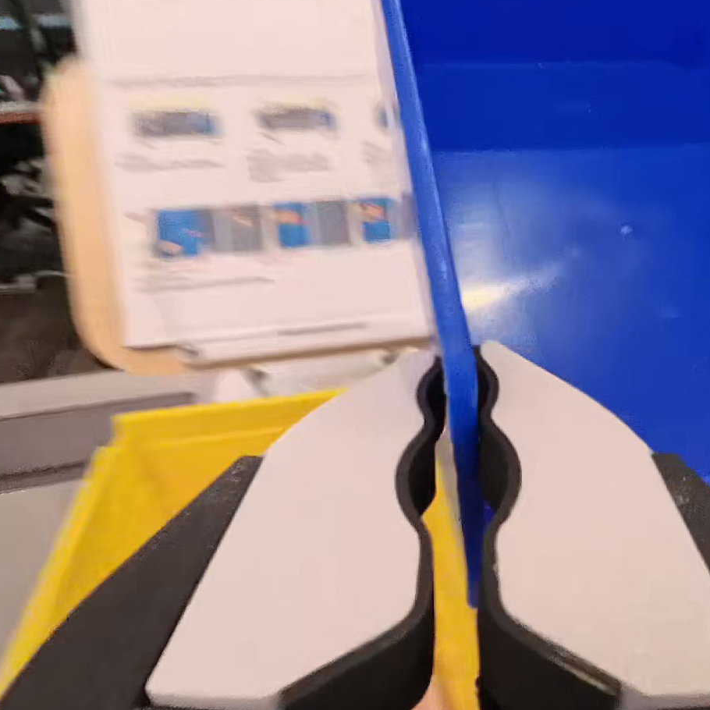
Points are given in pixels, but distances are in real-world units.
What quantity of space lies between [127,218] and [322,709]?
48.4cm

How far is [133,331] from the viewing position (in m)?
0.498

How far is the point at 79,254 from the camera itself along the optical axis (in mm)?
501

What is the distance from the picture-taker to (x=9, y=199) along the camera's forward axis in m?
2.993

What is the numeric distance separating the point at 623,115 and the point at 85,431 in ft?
1.812

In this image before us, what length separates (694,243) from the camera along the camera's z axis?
0.243 m

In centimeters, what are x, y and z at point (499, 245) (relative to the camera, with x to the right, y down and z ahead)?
(6.0, -4.4, 25.0)

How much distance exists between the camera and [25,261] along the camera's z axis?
2.882 metres

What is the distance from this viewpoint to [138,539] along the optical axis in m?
0.453

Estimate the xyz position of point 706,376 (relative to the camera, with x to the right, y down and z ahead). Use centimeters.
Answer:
(12.4, 0.7, 20.3)

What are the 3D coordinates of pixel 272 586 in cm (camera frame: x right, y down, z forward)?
(-0.9, 2.8, 7.5)

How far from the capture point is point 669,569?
69mm

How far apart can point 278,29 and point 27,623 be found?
42.7 centimetres

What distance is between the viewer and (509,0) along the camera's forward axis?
1.015ft

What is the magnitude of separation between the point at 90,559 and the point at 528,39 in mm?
375

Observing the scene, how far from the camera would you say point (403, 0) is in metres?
0.310
